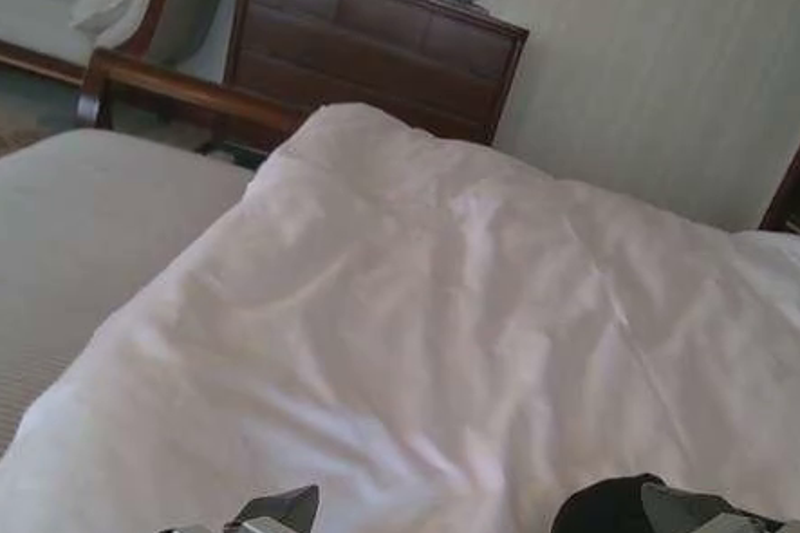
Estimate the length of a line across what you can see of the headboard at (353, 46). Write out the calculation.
Real size ~ 112.6 cm
Opposite edges: (237, 13), (508, 90)
Size in pixels = sqrt((508 - 237)**2 + (90 - 13)**2) = 282 px
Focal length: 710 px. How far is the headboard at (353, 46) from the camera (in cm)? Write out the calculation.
Distance = focal length * real size / size in pixels = 710 * 112.6 / 282 = 283.5 cm
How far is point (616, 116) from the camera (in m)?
3.479
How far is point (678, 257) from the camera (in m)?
1.208
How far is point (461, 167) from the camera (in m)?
1.314
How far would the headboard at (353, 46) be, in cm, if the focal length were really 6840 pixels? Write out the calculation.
Distance = focal length * real size / size in pixels = 6840 * 112.6 / 282 = 2731.1 cm
